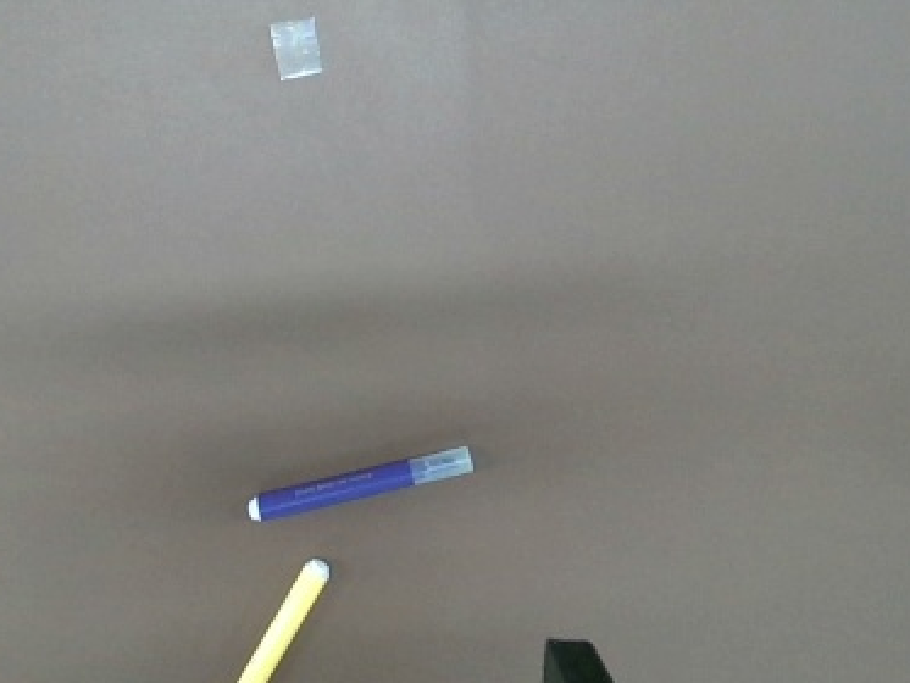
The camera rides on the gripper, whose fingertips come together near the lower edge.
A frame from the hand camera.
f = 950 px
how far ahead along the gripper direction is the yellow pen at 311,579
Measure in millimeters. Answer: 382 millimeters
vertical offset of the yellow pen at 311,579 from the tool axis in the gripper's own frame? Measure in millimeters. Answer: 134 millimeters down
